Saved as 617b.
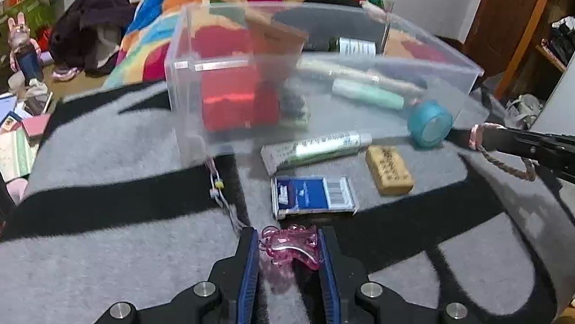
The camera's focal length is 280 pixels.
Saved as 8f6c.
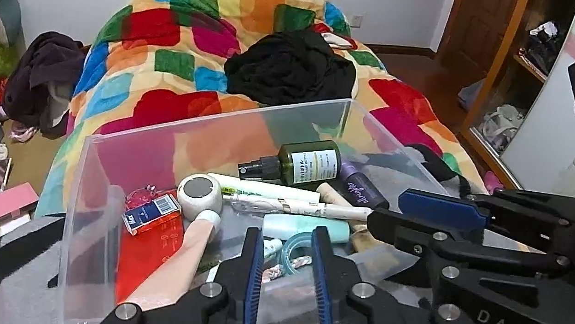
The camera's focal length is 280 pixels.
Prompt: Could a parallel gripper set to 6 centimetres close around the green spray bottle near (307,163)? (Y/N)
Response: Y.

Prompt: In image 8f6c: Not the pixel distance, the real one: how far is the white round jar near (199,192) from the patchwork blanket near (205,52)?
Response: 54.9 centimetres.

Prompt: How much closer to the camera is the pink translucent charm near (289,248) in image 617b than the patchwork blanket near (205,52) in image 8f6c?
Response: 54.1 centimetres.

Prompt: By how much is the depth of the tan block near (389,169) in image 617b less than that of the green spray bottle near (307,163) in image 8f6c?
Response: 6.4 centimetres.

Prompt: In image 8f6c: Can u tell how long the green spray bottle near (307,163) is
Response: 9.5 centimetres.

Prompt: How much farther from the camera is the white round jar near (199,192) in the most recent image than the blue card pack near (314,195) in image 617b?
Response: 6.2 centimetres.

